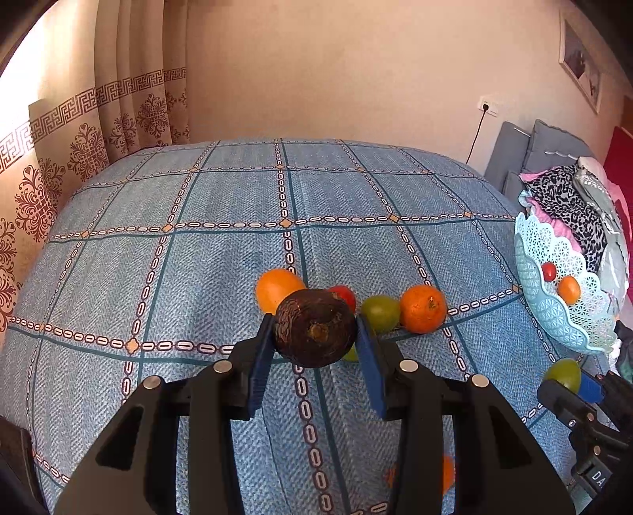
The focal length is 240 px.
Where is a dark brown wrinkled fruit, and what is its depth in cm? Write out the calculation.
Pixel: (315, 328)
Endpoints: (275, 328), (355, 328)
Apparent span = 355 - 275 = 80 px
True span ≈ 3.7 cm
Distance from the camera = focal length · true span / apparent span = 240 · 3.7 / 80 = 11.1 cm
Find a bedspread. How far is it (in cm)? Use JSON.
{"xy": [141, 281], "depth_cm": 17.5}
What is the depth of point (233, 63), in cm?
72.8
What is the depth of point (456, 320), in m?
0.19
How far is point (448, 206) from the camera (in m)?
0.30
